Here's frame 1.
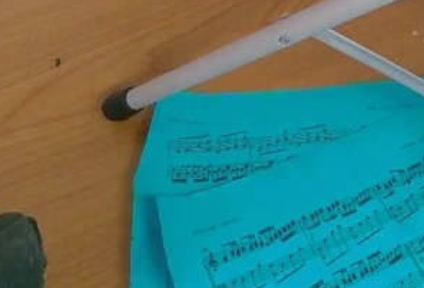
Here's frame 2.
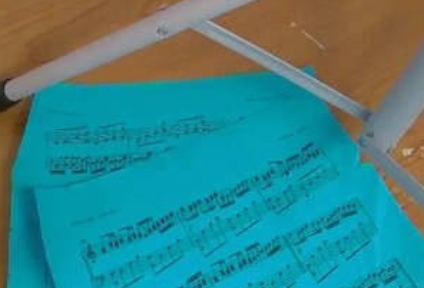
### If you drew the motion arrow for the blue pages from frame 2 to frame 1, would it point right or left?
right

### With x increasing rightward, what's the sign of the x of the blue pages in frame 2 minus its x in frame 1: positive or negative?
negative

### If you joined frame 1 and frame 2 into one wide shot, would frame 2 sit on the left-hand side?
no

